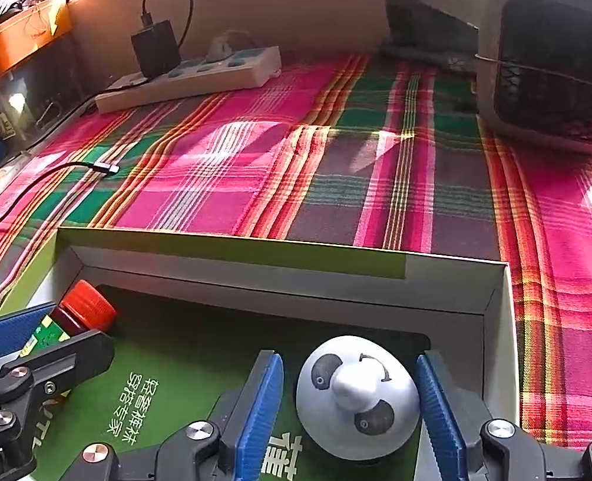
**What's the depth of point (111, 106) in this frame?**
about 426 mm

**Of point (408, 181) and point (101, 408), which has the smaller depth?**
point (101, 408)

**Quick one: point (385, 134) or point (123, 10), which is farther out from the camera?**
point (123, 10)

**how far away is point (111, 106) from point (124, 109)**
about 26 mm

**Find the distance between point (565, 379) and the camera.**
about 111 mm

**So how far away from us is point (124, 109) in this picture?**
about 424 mm

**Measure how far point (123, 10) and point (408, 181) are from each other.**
about 527 mm

